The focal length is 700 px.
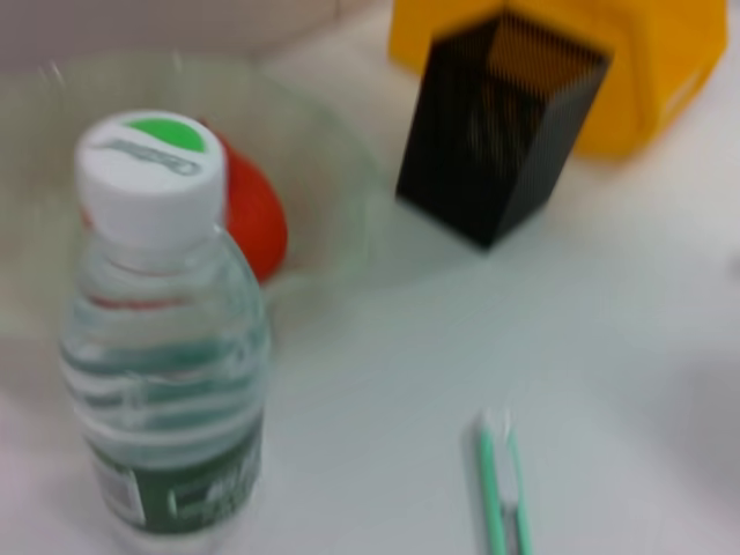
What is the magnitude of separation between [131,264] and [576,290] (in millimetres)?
293

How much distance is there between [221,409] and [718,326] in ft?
1.00

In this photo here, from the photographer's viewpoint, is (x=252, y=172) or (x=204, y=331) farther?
(x=252, y=172)

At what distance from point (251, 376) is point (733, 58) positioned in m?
0.62

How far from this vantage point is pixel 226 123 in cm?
41.4

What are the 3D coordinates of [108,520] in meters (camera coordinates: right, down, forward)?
(-0.099, 0.094, 0.277)

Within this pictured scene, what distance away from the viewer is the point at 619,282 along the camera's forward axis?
1.344 feet

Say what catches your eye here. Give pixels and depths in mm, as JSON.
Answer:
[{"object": "plate", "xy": [337, 174], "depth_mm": 382}, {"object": "bottle", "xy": [163, 335], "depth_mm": 180}, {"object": "orange", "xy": [249, 213], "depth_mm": 338}]

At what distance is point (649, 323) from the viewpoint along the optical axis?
1.279 feet

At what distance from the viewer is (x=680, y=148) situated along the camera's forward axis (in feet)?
1.72

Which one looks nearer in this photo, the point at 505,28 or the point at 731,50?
the point at 505,28

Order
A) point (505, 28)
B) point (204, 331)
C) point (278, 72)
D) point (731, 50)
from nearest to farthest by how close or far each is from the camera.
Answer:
point (204, 331), point (505, 28), point (278, 72), point (731, 50)

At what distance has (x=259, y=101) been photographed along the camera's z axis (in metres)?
0.41

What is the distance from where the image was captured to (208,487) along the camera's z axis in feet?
0.76

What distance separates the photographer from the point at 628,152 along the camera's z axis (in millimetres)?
510

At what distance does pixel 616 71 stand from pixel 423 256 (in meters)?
0.17

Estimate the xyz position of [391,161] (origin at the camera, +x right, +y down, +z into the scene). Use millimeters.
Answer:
(19, -79, 464)

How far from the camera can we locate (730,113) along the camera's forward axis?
22.50 inches
